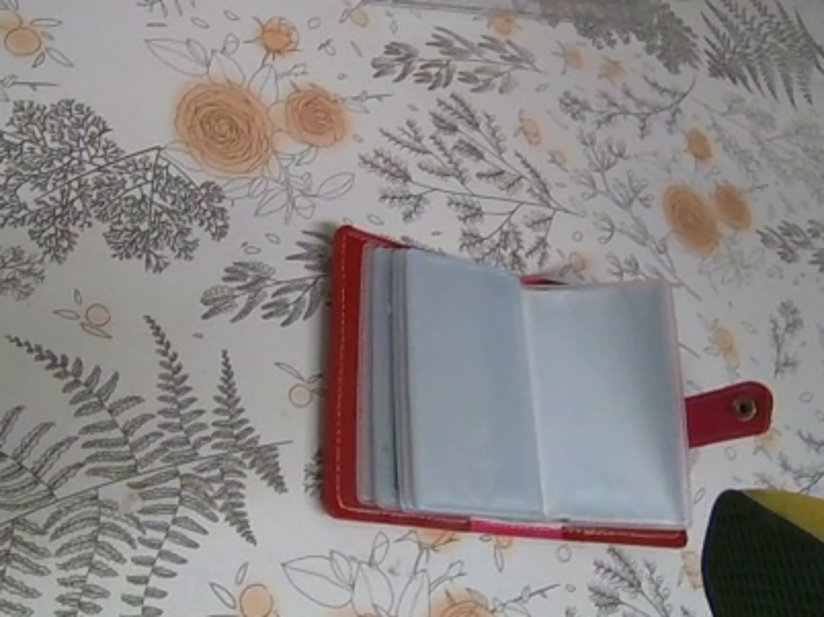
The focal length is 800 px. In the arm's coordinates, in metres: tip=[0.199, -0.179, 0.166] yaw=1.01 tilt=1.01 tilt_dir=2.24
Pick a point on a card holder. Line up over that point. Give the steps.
Card holder: at (509, 402)
Spot straight below the gripper: (51, 600)
Gap right in the image ≈ 0.155 m
Gap up in the image ≈ 0.068 m
Image right, in the arm's axes = (cos(yaw), sin(yaw)) = (cos(1.01), sin(1.01)) = (0.532, 0.847)
Image up, in the arm's axes = (-sin(yaw), cos(yaw)) = (-0.847, 0.532)
Move = gap right * image right + gap up * image up = 0.155 * (0.532, 0.847) + 0.068 * (-0.847, 0.532) = (0.025, 0.167) m
Target = tip + move = (0.199, -0.179) + (0.025, 0.167) = (0.224, -0.012) m
Length of the move = sqrt(0.025^2 + 0.167^2) = 0.169 m
Lined up before the move (within 0.02 m)? 0.169 >= 0.02, so no
